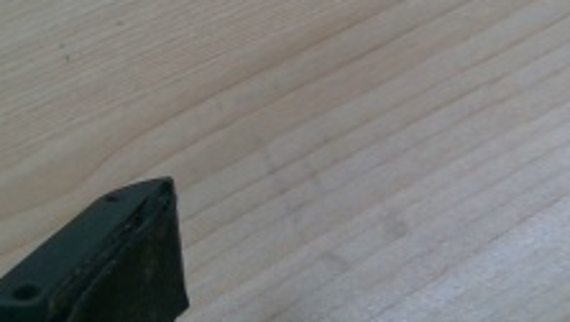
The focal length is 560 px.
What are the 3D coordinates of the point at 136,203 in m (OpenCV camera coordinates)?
(-0.022, 0.006, 0.085)

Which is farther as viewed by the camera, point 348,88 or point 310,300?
point 348,88

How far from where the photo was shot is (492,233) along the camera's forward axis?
0.13 metres

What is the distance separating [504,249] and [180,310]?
7.4cm

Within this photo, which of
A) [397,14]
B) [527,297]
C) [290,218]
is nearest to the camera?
[527,297]

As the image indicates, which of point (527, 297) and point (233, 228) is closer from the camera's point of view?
point (527, 297)

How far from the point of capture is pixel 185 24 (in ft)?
0.58

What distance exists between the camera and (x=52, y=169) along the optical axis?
162 millimetres

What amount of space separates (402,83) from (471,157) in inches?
1.14

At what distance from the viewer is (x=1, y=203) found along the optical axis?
161mm

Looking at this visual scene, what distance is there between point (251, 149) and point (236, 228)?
2.2 centimetres

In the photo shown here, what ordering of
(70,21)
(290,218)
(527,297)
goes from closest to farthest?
(527,297), (290,218), (70,21)

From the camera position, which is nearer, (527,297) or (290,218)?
(527,297)

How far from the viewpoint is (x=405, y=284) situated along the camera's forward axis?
125 mm

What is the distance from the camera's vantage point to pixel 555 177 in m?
0.13

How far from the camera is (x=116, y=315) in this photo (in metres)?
0.08

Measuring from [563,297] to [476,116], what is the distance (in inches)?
1.98

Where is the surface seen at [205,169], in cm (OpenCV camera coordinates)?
(-2.0, 0.2, 15.1)

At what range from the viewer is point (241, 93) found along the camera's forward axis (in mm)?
160

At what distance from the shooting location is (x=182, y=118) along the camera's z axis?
0.16 m

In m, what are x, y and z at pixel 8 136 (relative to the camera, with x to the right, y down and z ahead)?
(-0.079, -0.007, 0.171)

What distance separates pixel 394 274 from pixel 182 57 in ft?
0.30

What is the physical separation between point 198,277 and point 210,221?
0.048 ft
